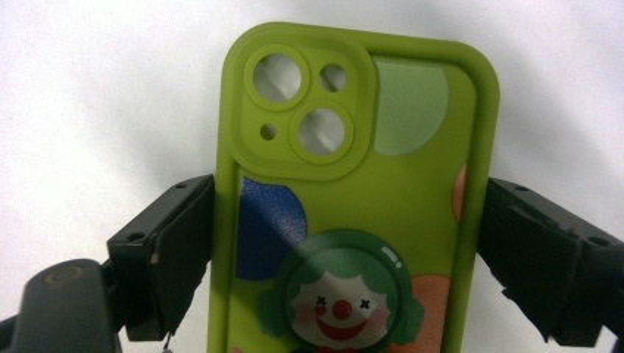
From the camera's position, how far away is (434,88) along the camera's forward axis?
86 mm

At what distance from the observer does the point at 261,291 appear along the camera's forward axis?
0.288ft

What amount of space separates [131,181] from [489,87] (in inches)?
4.24

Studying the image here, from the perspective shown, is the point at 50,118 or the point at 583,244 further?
the point at 50,118

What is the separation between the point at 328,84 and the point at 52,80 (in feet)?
0.27

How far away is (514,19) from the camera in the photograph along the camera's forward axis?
9.6 cm

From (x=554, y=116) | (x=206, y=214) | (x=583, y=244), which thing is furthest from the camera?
(x=554, y=116)

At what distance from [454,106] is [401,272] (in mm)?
49

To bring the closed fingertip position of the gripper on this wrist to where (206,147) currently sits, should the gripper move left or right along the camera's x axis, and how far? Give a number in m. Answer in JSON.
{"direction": "left", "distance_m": 0.041}

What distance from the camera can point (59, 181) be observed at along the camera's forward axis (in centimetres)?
9.9

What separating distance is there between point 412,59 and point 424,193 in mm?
37

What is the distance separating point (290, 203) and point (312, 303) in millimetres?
30

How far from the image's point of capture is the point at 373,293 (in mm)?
93

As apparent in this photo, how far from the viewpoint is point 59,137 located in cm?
9.7

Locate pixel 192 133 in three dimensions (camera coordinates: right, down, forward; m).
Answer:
(-0.036, -0.013, 0.098)

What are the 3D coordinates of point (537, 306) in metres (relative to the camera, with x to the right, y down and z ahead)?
(0.048, 0.027, 0.067)

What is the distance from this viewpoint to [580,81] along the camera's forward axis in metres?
0.10

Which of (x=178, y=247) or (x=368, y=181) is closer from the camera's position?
(x=178, y=247)

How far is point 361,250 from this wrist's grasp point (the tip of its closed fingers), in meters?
0.03

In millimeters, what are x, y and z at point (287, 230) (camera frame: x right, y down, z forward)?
(-7, 15, 90)

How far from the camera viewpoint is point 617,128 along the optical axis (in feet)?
0.33

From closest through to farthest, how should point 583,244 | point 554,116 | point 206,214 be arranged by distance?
1. point 583,244
2. point 206,214
3. point 554,116

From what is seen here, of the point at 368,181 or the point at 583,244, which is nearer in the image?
the point at 583,244

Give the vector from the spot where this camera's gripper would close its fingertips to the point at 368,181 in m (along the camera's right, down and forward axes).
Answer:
(0.007, -0.007, -0.024)

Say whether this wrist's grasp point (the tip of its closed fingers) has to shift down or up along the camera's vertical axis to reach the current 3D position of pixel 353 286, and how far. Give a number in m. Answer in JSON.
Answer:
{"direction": "down", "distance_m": 0.024}

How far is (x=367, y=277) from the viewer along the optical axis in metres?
0.09

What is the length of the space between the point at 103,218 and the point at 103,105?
0.116 ft
